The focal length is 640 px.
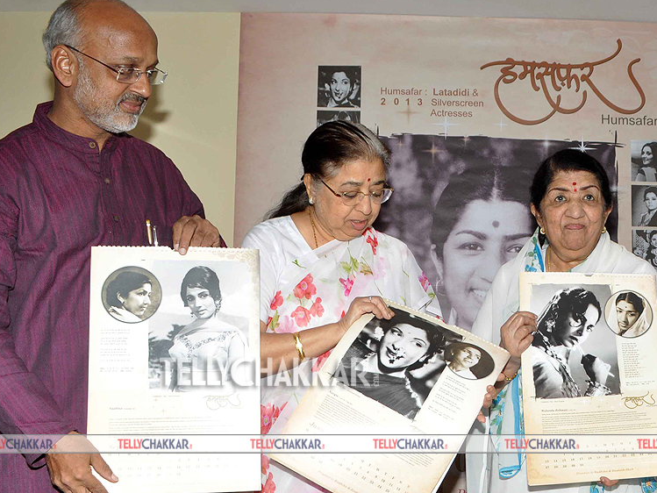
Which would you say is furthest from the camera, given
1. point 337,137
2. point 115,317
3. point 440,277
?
point 440,277

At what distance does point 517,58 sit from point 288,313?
2673 mm

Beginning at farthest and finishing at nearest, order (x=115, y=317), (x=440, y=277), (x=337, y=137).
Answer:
1. (x=440, y=277)
2. (x=337, y=137)
3. (x=115, y=317)

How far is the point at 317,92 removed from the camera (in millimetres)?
3967

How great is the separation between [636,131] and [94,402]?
3605mm

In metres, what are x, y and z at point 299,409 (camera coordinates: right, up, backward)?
(-0.08, -0.47, -1.84)

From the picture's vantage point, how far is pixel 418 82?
3955 millimetres

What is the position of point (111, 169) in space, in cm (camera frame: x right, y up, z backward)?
(-68, 24, -202)

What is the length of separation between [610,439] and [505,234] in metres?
2.15

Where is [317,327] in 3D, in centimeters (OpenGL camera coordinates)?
(-3, -26, -204)

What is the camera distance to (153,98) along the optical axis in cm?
402

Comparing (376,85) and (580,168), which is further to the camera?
(376,85)

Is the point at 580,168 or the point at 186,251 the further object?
the point at 580,168

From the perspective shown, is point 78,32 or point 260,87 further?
point 260,87

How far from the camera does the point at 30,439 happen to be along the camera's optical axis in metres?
1.61

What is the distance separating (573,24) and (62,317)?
11.6 ft

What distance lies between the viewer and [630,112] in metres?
3.97

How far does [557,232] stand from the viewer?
230 cm

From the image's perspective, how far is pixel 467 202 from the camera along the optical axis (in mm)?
3912

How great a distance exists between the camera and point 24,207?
1779 mm

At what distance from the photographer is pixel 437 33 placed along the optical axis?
13.0 feet

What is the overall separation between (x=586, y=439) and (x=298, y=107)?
2705mm

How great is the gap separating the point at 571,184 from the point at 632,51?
2.25 m
